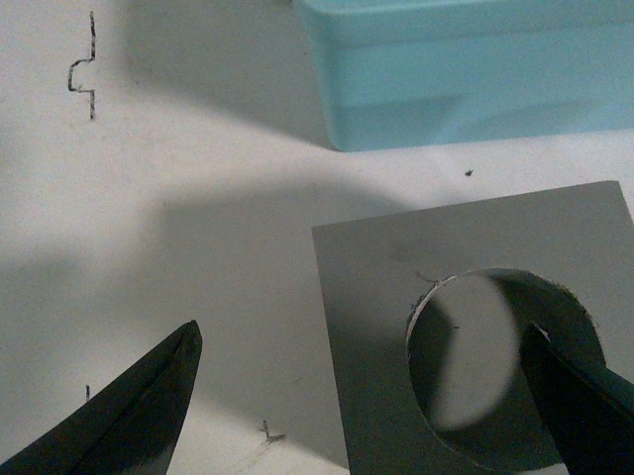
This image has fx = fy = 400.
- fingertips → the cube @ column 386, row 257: 2.2 cm.
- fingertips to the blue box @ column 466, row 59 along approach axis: 6.4 cm.
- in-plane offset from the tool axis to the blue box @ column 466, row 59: Right: 4.0 cm, up: 5.7 cm.
